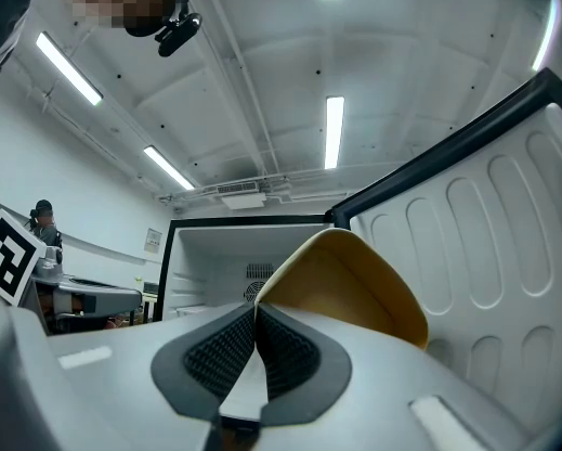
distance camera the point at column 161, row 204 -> I'd say 3602 millimetres.
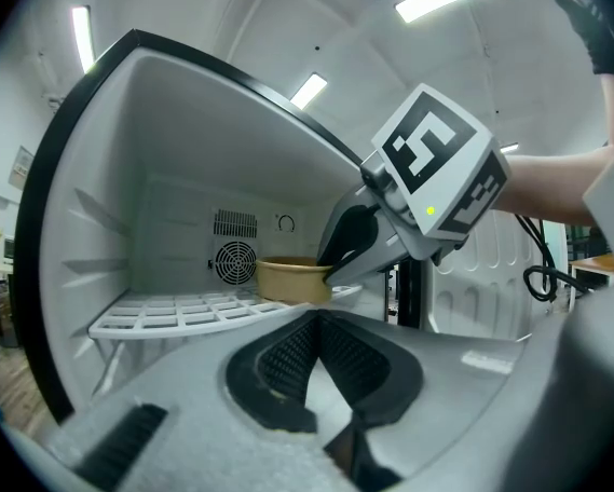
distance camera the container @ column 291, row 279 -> I'd say 183 millimetres.
